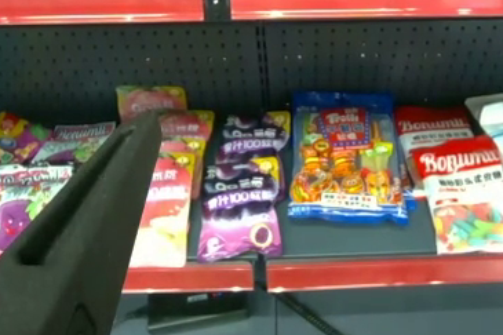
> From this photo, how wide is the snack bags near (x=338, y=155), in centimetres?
approximately 15.1cm
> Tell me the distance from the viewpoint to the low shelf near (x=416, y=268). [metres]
approximately 0.587m
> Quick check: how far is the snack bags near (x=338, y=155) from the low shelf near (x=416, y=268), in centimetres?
approximately 18.7cm
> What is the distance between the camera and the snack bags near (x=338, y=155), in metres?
approximately 0.652m
